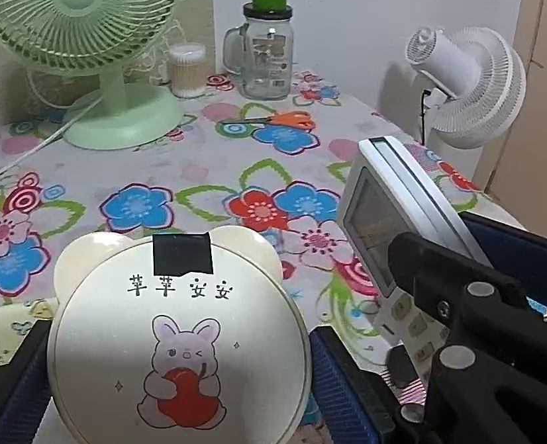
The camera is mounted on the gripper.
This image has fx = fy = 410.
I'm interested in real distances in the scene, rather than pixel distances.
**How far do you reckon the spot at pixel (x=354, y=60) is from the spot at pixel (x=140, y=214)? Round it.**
I'd say 0.64m.

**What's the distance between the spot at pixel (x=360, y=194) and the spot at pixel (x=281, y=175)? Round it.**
It comes to 0.30m.

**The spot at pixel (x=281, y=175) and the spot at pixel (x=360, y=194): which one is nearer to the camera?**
The spot at pixel (x=360, y=194) is nearer.

